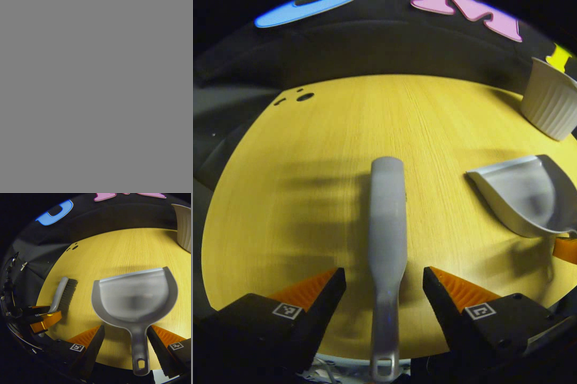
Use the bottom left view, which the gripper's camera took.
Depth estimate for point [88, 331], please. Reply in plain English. Point [88, 331] appears at a camera distance of 11.9cm.
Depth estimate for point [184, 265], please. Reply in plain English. Point [184, 265] appears at a camera distance of 12.0cm.
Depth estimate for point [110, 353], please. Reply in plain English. Point [110, 353] appears at a camera distance of 13.2cm.
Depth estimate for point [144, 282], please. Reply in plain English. Point [144, 282] appears at a camera distance of 15.2cm.
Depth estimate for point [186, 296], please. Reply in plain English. Point [186, 296] appears at a camera distance of 9.6cm.
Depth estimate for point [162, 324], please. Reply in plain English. Point [162, 324] appears at a camera distance of 10.7cm.
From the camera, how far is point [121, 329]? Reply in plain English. Relative to the camera, point [121, 329] sits at a depth of 14.5cm.
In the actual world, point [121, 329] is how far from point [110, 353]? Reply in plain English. The estimated distance from point [110, 353] to point [121, 329] is 7.2cm.
